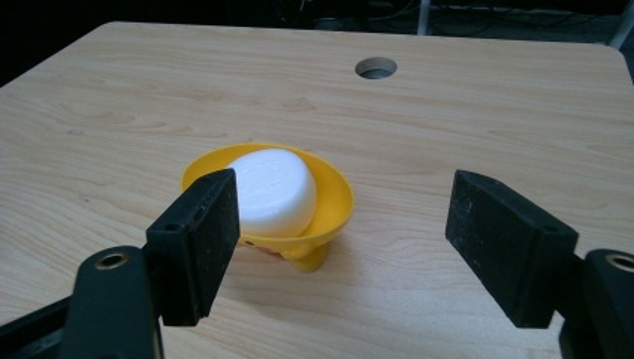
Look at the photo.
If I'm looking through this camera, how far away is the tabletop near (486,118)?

I'd say 31.1 cm.

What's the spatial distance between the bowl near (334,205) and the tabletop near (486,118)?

Around 19.5 cm, point to point.

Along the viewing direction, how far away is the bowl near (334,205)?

Roughly 21.4 cm from the viewpoint.

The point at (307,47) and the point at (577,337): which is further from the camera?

It's the point at (307,47).

